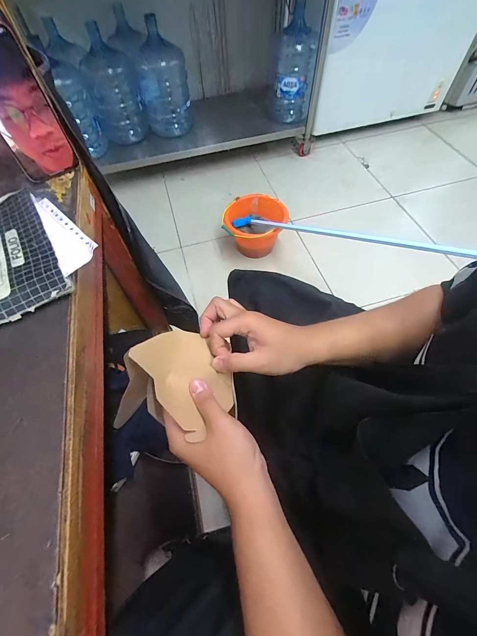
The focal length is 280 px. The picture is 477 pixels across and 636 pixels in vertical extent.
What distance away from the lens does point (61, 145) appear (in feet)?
1.34

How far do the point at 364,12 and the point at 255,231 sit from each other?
112.7 centimetres

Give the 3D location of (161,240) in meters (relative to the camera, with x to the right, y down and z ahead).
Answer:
(-0.454, -0.455, 1.656)

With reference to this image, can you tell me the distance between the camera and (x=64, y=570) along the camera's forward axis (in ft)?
0.68

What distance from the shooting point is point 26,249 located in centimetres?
33.5

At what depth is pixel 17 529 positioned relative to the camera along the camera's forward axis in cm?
21.5

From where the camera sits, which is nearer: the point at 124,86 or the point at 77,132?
the point at 77,132

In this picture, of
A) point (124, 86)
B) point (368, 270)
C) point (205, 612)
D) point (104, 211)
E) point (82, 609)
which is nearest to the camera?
point (82, 609)

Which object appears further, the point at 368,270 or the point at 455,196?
the point at 455,196

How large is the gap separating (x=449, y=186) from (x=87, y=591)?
206.0 cm

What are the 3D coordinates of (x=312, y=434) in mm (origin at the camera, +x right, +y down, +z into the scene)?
(96, 153, 375)

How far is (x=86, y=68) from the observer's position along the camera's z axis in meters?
1.24

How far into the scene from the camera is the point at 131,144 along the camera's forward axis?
152.4cm

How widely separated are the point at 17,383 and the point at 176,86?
1.63 m

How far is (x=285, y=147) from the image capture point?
70.22 inches

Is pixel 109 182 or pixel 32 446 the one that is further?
pixel 109 182

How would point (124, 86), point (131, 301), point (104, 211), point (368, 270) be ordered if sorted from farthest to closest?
point (124, 86), point (368, 270), point (131, 301), point (104, 211)

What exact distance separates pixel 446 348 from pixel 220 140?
1.78 meters

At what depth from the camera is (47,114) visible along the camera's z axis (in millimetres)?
378

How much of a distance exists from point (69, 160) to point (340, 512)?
57.8 centimetres

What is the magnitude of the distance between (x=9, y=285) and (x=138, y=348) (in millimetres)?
157

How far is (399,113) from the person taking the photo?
1.89m

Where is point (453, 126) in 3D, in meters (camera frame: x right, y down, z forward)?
(1.470, -1.311, 1.955)
